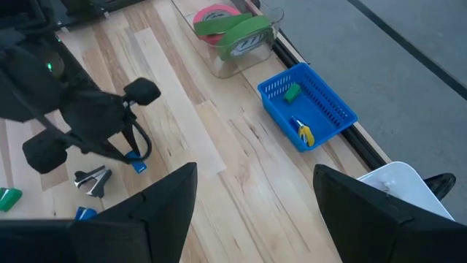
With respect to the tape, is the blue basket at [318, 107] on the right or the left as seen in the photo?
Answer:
right
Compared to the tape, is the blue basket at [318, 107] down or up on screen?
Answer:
down
